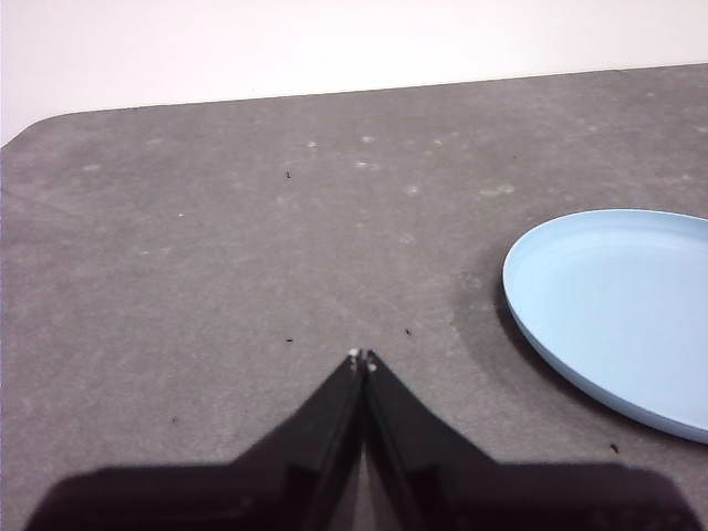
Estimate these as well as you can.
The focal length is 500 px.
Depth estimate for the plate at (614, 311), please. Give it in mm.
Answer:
311
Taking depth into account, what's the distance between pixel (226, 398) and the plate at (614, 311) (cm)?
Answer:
23.6
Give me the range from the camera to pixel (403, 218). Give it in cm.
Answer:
42.3
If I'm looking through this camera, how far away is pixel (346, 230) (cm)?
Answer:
40.7
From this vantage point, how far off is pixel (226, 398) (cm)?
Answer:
26.8
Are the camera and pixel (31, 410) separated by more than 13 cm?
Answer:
yes
